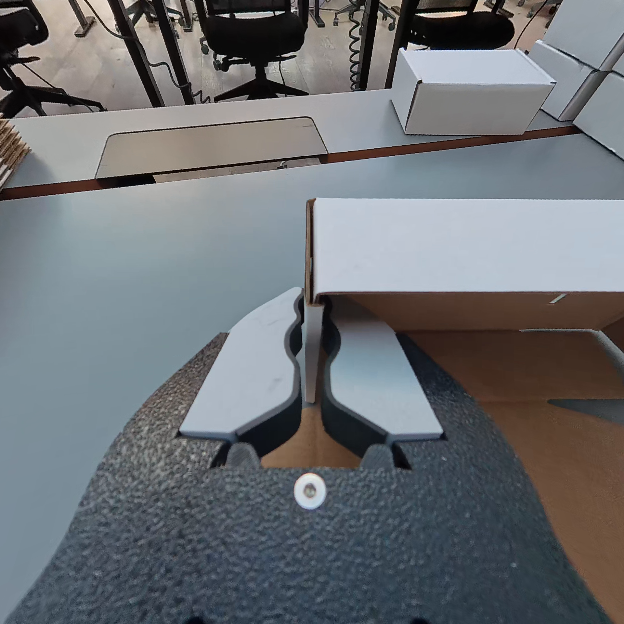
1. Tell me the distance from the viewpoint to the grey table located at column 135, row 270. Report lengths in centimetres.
It's 21 centimetres away.
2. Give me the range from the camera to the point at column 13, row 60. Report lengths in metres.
The camera is 1.39 metres from the point at column 13, row 60.
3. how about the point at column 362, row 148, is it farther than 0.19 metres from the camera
Yes
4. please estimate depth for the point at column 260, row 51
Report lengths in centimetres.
That's 137 centimetres.
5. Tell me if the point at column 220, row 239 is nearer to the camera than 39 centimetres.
Yes
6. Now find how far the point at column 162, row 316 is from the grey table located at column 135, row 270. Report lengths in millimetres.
Approximately 55 millimetres.
